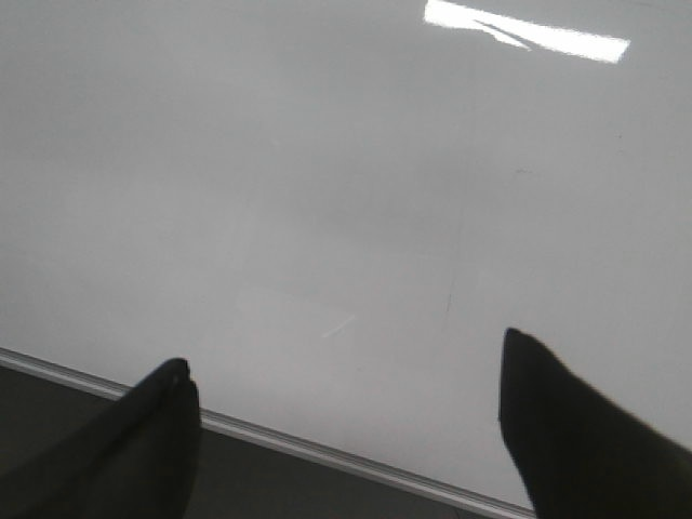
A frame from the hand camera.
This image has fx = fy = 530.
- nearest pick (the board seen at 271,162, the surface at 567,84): surface at 567,84
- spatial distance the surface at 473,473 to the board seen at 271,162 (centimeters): 26.6
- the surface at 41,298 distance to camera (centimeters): 42.5
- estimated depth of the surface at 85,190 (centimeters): 38.3
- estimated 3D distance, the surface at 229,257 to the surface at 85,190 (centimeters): 11.6
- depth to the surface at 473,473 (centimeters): 39.1
